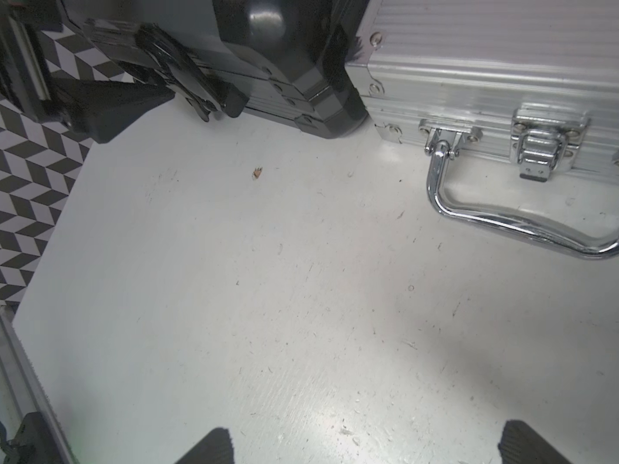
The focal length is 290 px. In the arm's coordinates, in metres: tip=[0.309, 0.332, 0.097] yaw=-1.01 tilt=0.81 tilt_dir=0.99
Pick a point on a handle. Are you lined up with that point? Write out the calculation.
Handle: at (543, 227)
Going straight down, the gripper lands at: (403, 398)
Offset right in the picture ≈ 0.079 m
Offset up in the picture ≈ 0.084 m
Picture right, in the arm's axes = (cos(yaw), sin(yaw)) = (cos(-1.01), sin(-1.01)) = (0.532, -0.847)
Picture up, in the arm's axes = (-sin(yaw), cos(yaw)) = (0.847, 0.532)
Move = offset right × picture right + offset up × picture up = 0.079 × (0.532, -0.847) + 0.084 × (0.847, 0.532) = (0.113, -0.022) m
New position = tip + move = (0.309, 0.332) + (0.113, -0.022) = (0.422, 0.310) m
Length of the move = √(0.113² + (-0.022)²) = 0.115 m
Lined up (within 0.02 m)? 0.115 ≥ 0.02, so no
